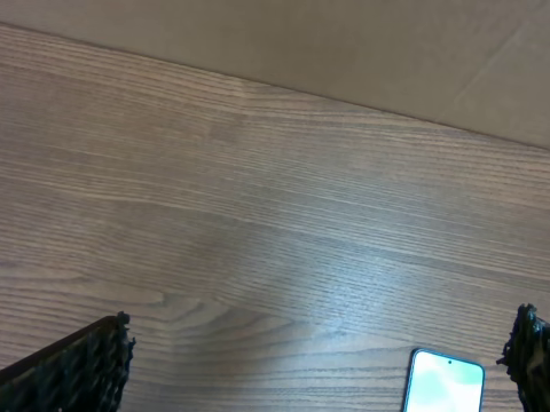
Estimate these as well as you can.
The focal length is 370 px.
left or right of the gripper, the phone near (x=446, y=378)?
right
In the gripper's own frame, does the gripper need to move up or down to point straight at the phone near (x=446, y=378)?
Down.
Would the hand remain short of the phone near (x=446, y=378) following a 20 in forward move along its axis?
Nope.
